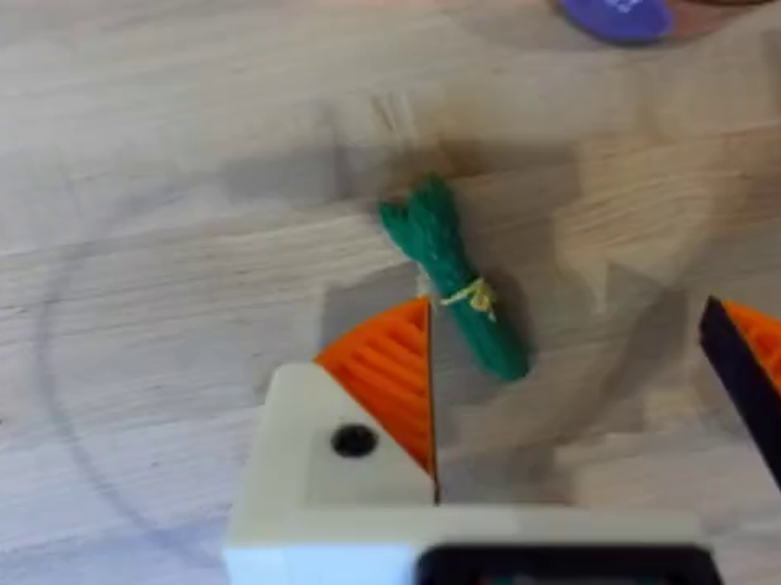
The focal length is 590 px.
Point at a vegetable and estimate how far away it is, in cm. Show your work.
Pixel: (456, 283)
Edges: (408, 190), (504, 381)
Apparent size = √((504 − 408)² + (381 − 190)²) = 214 px
Real size ≈ 9.8 cm
Distance = focal length × real size / apparent size = 590 × 9.8 / 214 = 27.0 cm
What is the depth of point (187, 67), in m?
0.271
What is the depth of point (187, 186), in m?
0.276
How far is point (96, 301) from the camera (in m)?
0.278
